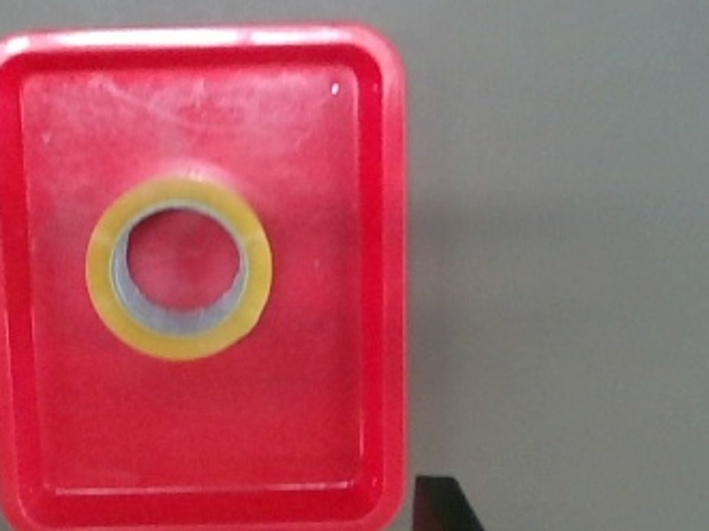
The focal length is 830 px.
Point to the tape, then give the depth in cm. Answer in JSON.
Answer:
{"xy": [178, 268], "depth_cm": 53.9}

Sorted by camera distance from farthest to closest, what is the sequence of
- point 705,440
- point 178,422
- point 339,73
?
point 705,440, point 178,422, point 339,73

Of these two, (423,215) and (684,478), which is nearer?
(423,215)

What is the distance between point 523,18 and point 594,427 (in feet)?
0.916

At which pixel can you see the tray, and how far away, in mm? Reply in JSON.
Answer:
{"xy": [33, 427], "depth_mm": 537}

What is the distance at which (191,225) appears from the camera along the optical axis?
53.4 cm

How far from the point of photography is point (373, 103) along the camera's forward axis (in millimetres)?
518

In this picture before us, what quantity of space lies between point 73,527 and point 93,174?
23.2cm

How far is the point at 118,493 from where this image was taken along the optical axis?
56.2 cm

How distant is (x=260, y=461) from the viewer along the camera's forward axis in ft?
1.879

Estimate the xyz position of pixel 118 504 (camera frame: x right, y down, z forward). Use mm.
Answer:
(-159, 161, 555)

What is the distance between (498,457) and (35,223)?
0.349m

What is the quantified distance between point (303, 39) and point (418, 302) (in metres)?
0.190

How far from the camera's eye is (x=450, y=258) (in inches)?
22.18

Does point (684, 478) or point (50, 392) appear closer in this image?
point (50, 392)

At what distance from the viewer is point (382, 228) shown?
53.0cm

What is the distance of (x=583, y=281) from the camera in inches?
22.81

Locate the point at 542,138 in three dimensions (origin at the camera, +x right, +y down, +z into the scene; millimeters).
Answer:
(121, -84, 556)

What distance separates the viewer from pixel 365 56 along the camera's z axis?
503 mm
